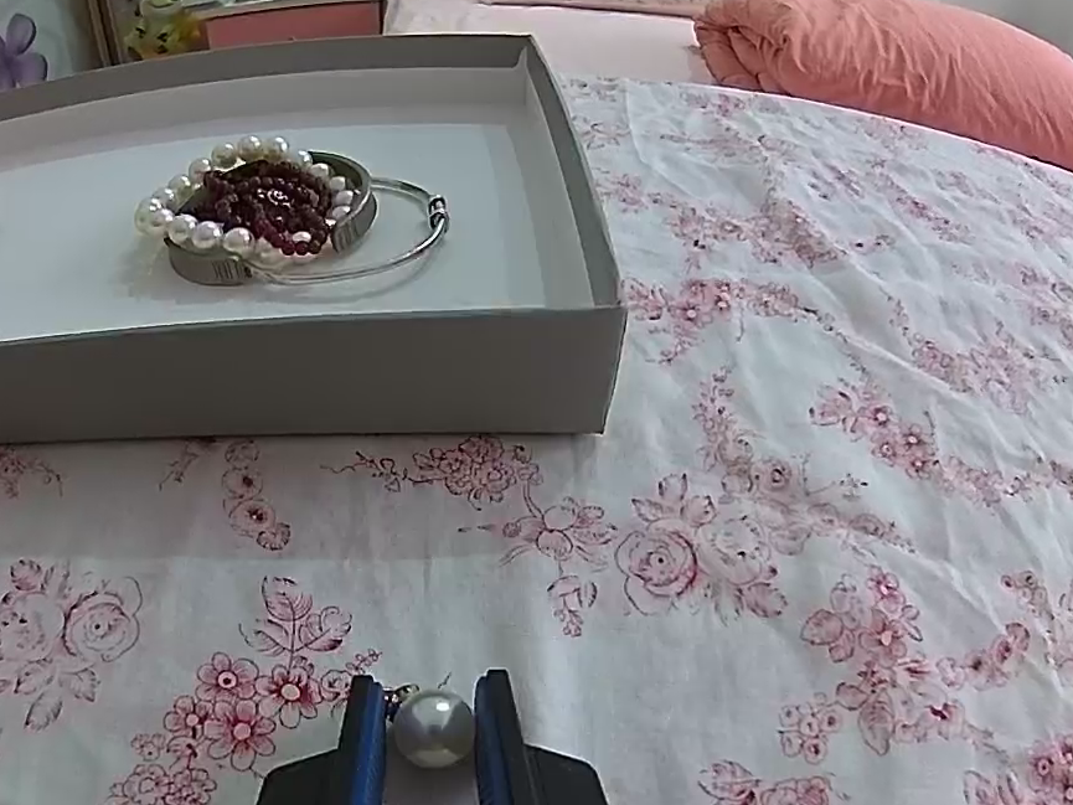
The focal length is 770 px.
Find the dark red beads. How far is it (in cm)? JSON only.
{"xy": [272, 195], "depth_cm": 21.9}
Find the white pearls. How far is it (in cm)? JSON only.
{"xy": [207, 207], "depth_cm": 22.0}
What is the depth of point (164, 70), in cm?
28.2
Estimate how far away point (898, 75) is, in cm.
78.1
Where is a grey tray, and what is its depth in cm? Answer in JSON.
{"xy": [134, 393], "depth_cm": 15.8}
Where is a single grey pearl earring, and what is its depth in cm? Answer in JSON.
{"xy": [432, 728], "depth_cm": 11.8}
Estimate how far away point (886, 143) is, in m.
0.297
